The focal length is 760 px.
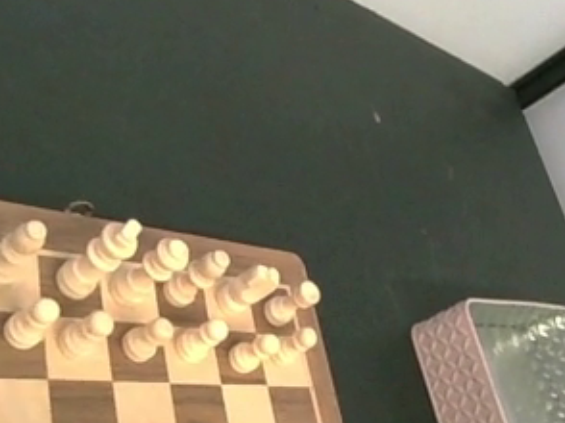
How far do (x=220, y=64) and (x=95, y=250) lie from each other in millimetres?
261

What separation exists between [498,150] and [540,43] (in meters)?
0.184

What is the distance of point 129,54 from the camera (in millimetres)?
491

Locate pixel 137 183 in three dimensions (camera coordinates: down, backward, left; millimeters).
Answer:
(-16, -440, 84)

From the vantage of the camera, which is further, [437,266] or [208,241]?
[437,266]

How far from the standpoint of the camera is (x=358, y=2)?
79.5 centimetres

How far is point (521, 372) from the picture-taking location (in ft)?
2.078

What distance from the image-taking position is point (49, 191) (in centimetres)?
39.5

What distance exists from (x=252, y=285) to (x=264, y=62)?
0.258 metres

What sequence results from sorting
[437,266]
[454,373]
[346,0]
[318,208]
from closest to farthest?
[454,373]
[318,208]
[437,266]
[346,0]

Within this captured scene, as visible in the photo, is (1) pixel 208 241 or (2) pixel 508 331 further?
(2) pixel 508 331

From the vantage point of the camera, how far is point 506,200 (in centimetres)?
76.7

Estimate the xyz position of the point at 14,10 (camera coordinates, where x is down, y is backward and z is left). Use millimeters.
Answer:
(-115, -442, 154)

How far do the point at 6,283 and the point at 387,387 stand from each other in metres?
0.274

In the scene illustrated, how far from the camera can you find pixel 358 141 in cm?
62.9

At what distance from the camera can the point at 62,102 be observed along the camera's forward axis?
432 millimetres

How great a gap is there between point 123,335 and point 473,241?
0.413 meters

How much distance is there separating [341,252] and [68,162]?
0.209 metres

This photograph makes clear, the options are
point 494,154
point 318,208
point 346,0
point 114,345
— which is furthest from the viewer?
point 494,154

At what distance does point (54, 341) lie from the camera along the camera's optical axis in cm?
32.6

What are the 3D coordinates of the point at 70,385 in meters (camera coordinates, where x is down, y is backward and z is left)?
(0.075, -0.320, 0.091)

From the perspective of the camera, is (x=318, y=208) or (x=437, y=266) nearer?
(x=318, y=208)

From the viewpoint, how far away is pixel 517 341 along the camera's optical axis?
642mm
